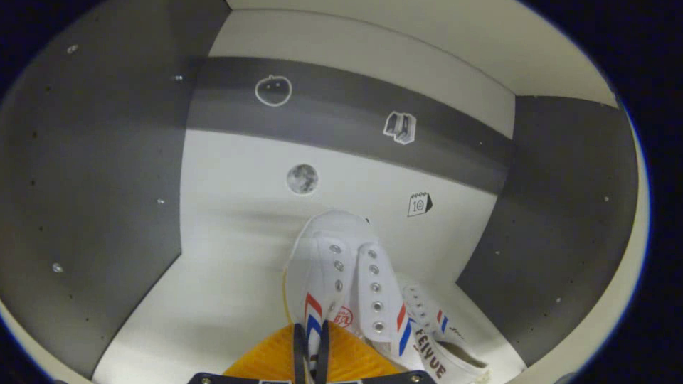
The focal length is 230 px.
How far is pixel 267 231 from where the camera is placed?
290 mm

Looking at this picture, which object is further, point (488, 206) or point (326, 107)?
point (488, 206)

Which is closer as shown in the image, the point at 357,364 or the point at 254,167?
the point at 357,364

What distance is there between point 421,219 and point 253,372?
1.043 feet

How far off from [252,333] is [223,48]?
386mm

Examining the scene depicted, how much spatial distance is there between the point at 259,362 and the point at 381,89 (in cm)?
31.8

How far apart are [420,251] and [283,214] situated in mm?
234

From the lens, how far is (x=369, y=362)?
0.248 ft

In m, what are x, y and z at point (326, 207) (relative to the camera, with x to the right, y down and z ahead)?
(-0.020, 0.023, 0.297)

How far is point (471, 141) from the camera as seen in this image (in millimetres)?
310

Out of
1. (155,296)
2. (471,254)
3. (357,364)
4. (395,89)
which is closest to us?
(357,364)

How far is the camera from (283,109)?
0.813 ft

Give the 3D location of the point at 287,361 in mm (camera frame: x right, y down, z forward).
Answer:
(-21, 87, 73)

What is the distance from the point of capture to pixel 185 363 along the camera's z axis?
0.11 meters

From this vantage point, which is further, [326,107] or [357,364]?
[326,107]

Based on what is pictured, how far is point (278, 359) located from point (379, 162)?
26.5cm

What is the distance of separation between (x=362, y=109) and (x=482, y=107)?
0.22 m

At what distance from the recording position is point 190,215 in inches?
10.18

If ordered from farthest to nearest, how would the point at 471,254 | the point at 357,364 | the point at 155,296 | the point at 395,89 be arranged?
the point at 471,254 > the point at 395,89 > the point at 155,296 > the point at 357,364

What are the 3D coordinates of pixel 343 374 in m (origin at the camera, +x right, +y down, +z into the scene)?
(0.005, 0.086, 0.066)

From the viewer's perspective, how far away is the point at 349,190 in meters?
0.30

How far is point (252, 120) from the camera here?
0.801 ft

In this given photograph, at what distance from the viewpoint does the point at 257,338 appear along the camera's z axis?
6.99 inches
